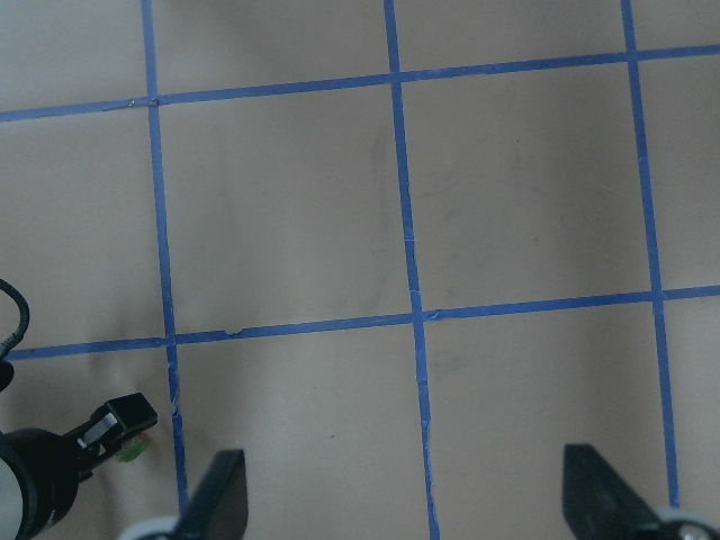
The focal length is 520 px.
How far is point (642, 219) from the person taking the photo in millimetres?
514

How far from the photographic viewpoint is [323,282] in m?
0.515

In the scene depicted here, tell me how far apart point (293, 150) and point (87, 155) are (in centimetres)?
20.5

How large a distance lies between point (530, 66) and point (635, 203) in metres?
0.170

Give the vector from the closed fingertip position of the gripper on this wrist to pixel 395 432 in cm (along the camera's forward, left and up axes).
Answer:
(35.2, -2.1, -10.0)

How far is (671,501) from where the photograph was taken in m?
0.509

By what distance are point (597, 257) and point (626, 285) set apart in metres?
0.039

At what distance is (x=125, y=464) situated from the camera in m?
0.513

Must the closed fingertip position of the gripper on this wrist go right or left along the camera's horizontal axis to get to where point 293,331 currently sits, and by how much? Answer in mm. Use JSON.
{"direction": "left", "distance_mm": 80}

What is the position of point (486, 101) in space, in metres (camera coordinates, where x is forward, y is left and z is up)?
(0.516, -0.124, 0.168)

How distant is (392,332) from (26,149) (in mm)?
407

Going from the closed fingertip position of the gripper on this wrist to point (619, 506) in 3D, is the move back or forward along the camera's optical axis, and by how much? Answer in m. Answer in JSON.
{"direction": "back", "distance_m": 0.046}

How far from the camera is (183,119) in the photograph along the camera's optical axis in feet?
1.700

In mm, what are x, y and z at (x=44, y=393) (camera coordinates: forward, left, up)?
(514, 314, -120)

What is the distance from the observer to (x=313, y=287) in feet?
1.690

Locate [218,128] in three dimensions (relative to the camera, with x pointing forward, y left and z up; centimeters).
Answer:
(51.8, 14.2, 14.2)

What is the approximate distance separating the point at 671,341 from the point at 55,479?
0.546 meters

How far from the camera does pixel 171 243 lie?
1.695 ft

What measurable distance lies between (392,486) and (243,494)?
0.401 meters

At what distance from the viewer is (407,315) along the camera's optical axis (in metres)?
0.514

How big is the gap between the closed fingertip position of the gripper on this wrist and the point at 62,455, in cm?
33.2

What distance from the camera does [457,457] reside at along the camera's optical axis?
512 mm
